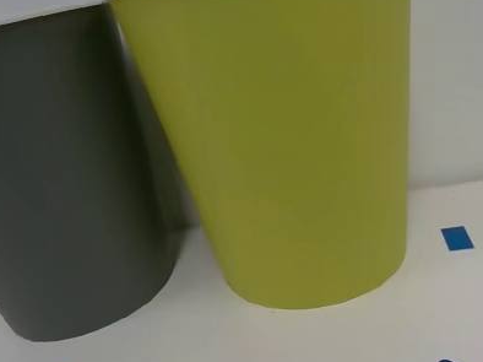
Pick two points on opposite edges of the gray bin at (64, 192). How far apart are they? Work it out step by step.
True span: about 22.5 cm
Opposite edges: (7, 26), (90, 330)
Apparent span = sqrt((90 - 7)^2 + (330 - 26)^2) = 315 px
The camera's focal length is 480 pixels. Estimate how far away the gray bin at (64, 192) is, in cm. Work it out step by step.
Distance = focal length * true span / apparent span = 480 * 22.5 / 315 = 34.3 cm
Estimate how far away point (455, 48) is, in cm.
41.6
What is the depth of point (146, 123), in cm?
45.1
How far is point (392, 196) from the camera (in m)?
0.334
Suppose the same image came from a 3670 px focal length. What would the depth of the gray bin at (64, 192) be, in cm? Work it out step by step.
Distance = focal length * true span / apparent span = 3670 * 22.5 / 315 = 262.1 cm
